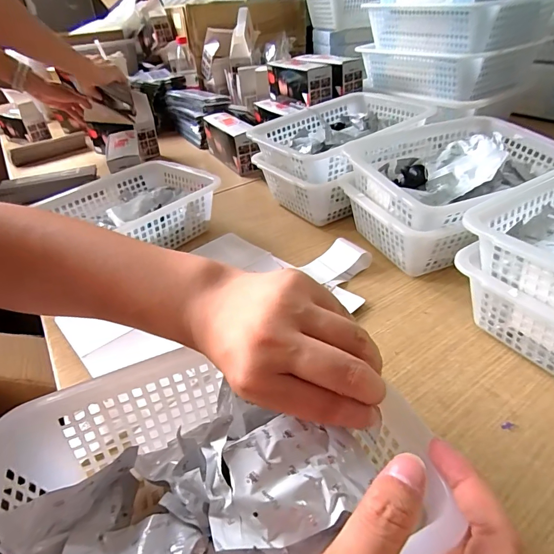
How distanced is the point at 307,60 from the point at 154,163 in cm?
54.7

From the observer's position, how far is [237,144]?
0.84 m

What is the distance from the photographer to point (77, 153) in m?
1.14

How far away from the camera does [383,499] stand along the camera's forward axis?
0.562ft

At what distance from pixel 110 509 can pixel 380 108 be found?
741 mm

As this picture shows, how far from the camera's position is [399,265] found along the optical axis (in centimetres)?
52.3

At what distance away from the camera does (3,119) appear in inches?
47.83

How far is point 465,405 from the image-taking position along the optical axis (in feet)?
1.17

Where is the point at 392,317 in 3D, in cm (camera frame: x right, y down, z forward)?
(13.8, 4.8, 46.4)

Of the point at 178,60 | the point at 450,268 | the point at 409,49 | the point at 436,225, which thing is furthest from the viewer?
the point at 178,60

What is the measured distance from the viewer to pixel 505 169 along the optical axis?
519mm

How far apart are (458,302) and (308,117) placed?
1.486 ft

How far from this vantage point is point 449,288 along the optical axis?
1.632ft

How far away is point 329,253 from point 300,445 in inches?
13.95

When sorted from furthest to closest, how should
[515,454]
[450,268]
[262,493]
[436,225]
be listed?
[450,268] → [436,225] → [515,454] → [262,493]

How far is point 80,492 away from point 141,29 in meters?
1.70

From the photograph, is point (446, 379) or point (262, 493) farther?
point (446, 379)

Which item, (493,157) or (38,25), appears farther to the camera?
(38,25)

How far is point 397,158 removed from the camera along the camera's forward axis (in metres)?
0.60

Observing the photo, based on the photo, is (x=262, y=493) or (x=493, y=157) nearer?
(x=262, y=493)

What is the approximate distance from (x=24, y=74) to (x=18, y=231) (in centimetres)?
85.6

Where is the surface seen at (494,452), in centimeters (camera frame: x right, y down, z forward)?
(17.9, 14.5, 32.0)

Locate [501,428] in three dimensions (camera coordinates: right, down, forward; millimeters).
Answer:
(195, 131, 336)
